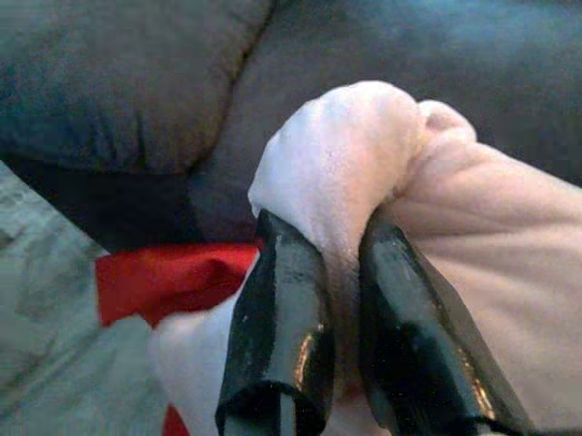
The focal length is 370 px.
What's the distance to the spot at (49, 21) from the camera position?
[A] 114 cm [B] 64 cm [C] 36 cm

C

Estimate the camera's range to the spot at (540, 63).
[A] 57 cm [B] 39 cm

B

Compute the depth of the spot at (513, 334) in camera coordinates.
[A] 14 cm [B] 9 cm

B

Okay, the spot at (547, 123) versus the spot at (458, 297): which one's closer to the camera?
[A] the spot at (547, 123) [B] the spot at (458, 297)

B

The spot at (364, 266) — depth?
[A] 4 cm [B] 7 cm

B

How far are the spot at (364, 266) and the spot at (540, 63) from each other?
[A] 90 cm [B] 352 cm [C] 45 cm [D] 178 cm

C

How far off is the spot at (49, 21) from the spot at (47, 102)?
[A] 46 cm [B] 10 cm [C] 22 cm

B

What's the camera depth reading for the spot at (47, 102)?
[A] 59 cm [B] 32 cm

B

